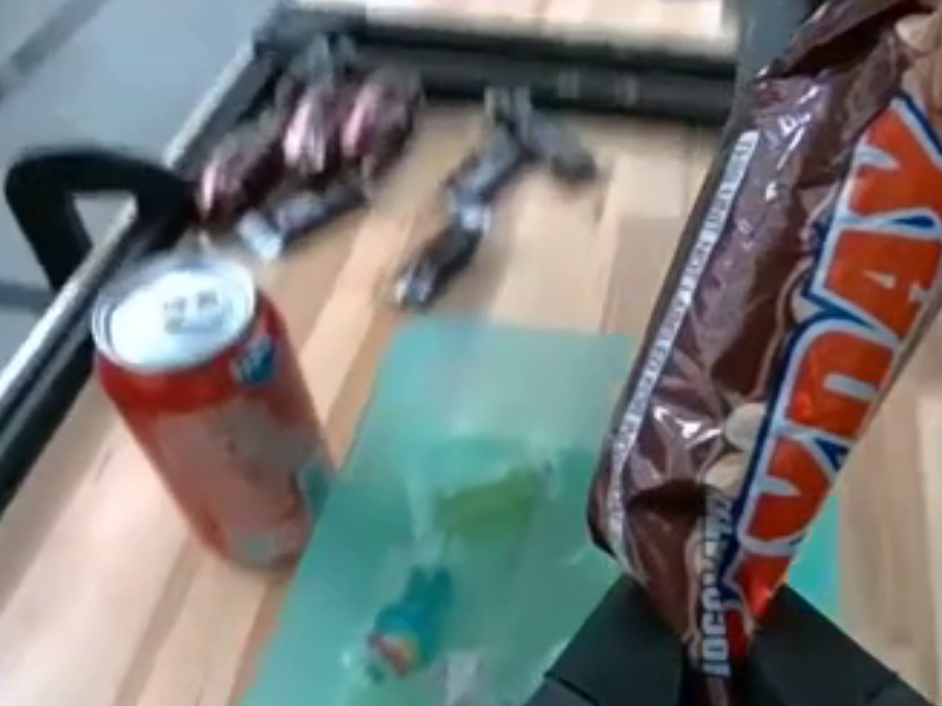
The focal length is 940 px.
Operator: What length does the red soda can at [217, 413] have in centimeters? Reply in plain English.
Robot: Best guess, 12.2 centimeters.
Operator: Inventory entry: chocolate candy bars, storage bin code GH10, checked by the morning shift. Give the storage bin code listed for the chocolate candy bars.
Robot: The storage bin code is GH10.
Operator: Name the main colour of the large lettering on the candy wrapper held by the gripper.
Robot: Orange-red
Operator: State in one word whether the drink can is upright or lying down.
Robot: Upright
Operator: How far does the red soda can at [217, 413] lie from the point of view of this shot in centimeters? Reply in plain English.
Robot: It's roughly 32.1 centimeters from the lens.
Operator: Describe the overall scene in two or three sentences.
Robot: A black gripper holds a brown candy wrapper with big orange-red letters above a light wooden surface. A drink can stands to the left of a translucent green sheet that has small wrapped items on it. More small wrapped items lie blurred farther back, near a dark raised edge.
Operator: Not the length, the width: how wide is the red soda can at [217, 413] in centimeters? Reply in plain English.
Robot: It's about 6.3 centimeters across.
